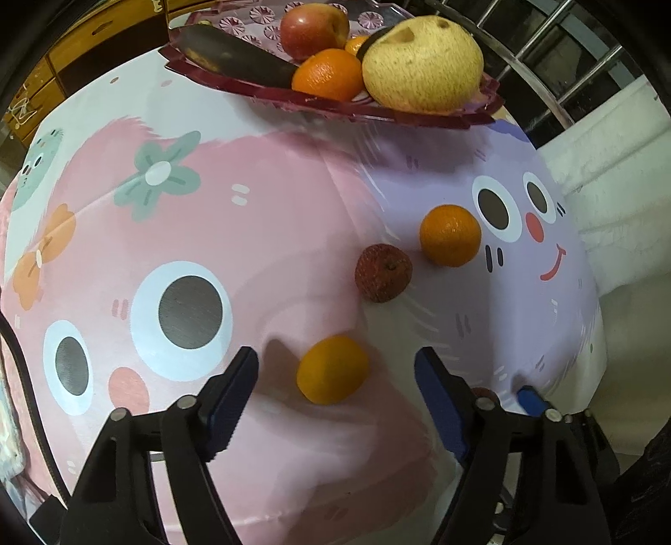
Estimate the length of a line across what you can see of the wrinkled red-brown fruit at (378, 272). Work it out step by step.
True size ≈ 3.0 cm
Endpoints: (357, 261), (406, 286)
Apparent size = sqrt((406 - 357)^2 + (286 - 261)^2) = 55 px
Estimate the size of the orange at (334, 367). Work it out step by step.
True size ≈ 3.7 cm
Endpoints: (301, 393), (362, 347)
Apparent size = sqrt((362 - 301)^2 + (393 - 347)^2) = 76 px
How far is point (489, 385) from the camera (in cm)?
15.7
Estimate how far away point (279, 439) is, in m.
0.12
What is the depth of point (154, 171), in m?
0.14
